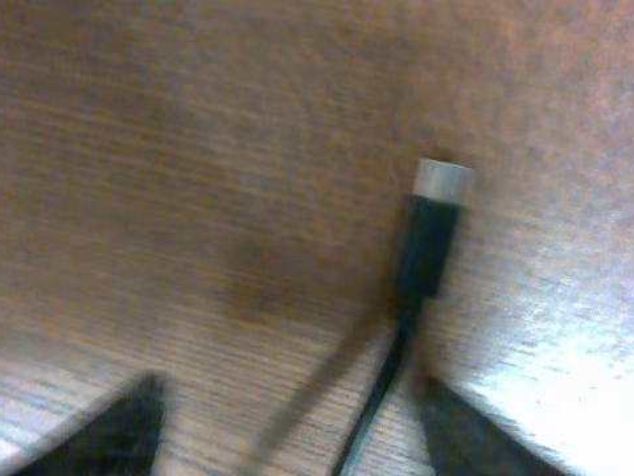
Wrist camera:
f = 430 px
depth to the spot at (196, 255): 10.2 cm
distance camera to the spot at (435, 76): 8.2 cm
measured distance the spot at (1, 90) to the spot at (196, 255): 6.2 cm
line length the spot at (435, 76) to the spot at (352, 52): 1.7 cm
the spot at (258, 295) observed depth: 10.2 cm
